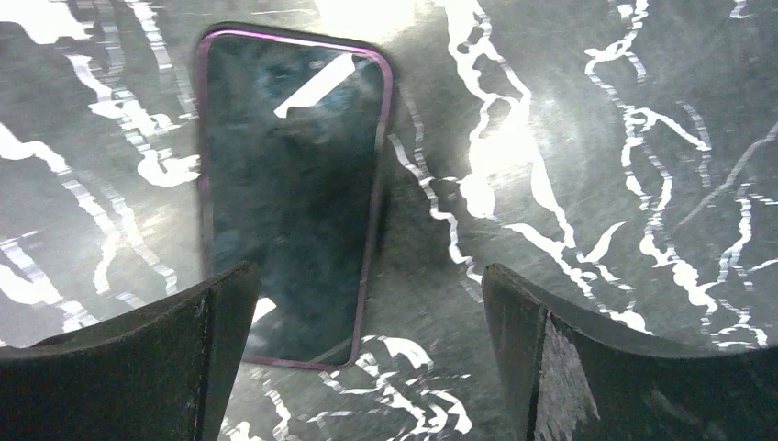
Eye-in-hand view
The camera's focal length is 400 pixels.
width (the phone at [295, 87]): 8.1 cm
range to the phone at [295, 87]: 15.9 cm
